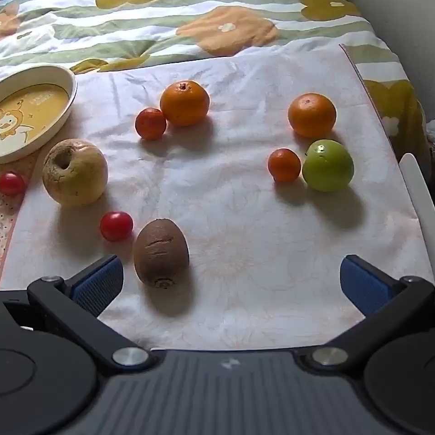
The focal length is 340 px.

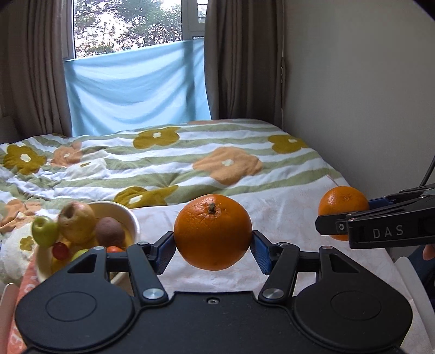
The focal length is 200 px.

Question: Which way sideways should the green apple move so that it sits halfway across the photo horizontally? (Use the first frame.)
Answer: Left

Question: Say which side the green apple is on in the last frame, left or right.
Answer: Left

